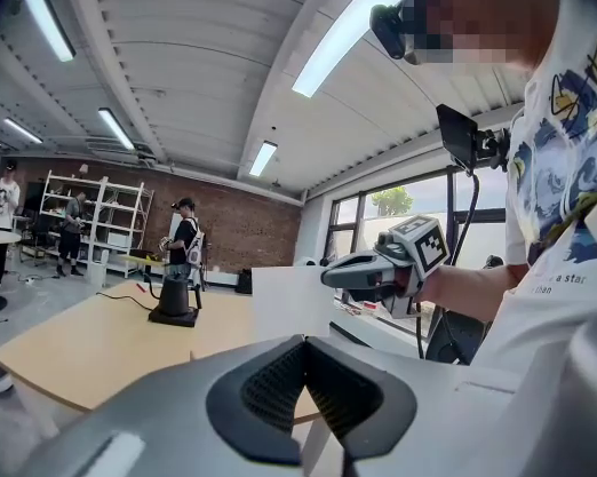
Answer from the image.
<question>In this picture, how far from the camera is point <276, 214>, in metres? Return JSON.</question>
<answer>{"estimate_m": 4.61}</answer>
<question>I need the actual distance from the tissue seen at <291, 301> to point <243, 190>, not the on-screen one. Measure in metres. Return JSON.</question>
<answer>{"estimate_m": 4.44}</answer>
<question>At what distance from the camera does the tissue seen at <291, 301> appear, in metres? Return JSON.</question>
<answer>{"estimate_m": 0.25}</answer>
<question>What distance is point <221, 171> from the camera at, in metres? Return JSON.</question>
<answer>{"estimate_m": 4.02}</answer>
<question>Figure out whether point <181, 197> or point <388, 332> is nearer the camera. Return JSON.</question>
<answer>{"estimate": "point <388, 332>"}</answer>
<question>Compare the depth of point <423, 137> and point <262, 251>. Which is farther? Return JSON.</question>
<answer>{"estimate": "point <262, 251>"}</answer>
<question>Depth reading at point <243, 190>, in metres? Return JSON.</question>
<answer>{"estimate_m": 4.24}</answer>
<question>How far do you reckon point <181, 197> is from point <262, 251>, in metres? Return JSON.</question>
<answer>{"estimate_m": 2.39}</answer>
